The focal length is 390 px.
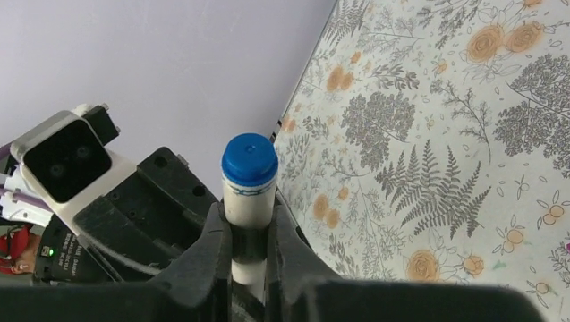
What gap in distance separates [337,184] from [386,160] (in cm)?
9.8

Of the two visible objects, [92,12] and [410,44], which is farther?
[92,12]

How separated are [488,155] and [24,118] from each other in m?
0.812

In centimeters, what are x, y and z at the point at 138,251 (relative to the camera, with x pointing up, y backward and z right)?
(-4.5, -18.6, -7.3)

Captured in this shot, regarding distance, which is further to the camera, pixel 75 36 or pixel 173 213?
pixel 75 36

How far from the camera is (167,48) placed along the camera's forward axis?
76.8 centimetres

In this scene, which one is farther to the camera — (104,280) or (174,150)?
(174,150)

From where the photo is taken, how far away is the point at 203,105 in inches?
33.28

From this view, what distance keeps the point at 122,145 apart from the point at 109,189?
0.658 meters

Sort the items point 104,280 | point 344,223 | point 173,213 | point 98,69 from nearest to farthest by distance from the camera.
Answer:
point 173,213
point 104,280
point 344,223
point 98,69

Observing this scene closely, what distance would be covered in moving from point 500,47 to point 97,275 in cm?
41.3

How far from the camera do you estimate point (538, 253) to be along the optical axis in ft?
1.020

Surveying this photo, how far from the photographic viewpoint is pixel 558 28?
346 mm

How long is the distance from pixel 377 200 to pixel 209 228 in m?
0.402

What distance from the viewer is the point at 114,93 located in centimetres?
77.6

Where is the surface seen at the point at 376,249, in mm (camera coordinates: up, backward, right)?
(-105, -465, 106)

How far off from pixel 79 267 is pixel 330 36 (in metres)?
0.594

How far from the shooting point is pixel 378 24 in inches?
23.27

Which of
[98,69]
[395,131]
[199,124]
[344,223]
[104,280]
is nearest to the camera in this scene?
[104,280]

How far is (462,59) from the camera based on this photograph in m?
0.429

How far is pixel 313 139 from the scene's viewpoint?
67.2cm

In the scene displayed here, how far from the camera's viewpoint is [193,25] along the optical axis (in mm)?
765

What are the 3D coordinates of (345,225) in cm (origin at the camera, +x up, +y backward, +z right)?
(-8.7, -52.9, 8.1)
